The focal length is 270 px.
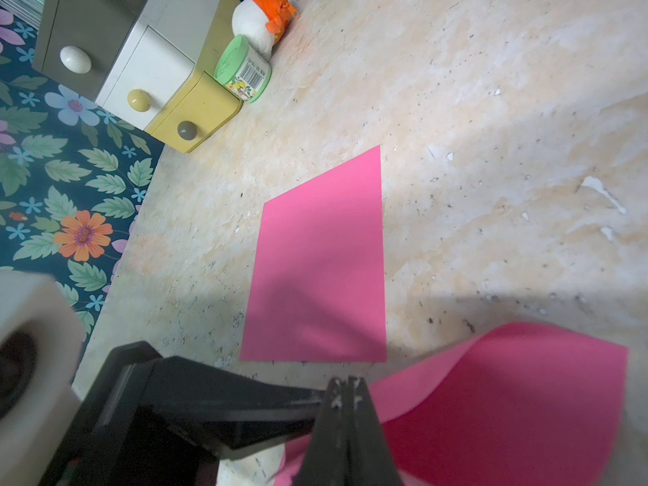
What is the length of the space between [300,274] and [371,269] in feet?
0.219

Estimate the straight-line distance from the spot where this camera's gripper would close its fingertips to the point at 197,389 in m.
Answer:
0.053

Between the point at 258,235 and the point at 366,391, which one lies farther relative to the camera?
the point at 258,235

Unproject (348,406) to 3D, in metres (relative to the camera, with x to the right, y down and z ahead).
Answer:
(0.007, 0.044, 0.079)

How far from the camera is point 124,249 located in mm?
689

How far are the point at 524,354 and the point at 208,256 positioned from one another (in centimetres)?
32.8

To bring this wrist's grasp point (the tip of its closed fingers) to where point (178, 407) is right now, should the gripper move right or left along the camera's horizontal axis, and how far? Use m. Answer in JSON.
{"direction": "left", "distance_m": 0.057}

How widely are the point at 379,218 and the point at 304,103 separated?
191 mm

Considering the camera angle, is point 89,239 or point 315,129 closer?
point 315,129

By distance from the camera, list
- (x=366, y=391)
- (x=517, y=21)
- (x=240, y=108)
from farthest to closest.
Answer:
(x=240, y=108) → (x=517, y=21) → (x=366, y=391)

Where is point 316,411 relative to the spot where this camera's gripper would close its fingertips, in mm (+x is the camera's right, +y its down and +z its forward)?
(-9, 9, 5)

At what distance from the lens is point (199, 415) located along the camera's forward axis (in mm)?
99

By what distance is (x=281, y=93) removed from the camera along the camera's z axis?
0.358 m

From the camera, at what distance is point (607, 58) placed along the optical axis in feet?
0.396

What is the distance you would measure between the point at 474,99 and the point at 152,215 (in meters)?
0.628

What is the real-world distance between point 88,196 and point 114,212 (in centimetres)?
5.6

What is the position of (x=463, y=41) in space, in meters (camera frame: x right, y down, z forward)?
(0.098, -0.132, 0.183)

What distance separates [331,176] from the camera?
0.765 feet

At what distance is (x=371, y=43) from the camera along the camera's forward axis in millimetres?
257

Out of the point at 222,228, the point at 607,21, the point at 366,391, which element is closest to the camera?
the point at 366,391

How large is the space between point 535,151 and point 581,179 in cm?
2.5

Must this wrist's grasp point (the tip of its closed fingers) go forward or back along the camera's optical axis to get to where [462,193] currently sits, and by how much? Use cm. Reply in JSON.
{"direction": "forward", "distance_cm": 5.4}

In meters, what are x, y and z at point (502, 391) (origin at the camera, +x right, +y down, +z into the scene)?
(0.074, 0.057, 0.110)

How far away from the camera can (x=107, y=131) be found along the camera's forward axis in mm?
675

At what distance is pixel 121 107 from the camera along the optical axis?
44.5 cm

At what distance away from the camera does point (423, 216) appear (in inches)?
6.37

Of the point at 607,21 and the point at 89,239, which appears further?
the point at 89,239
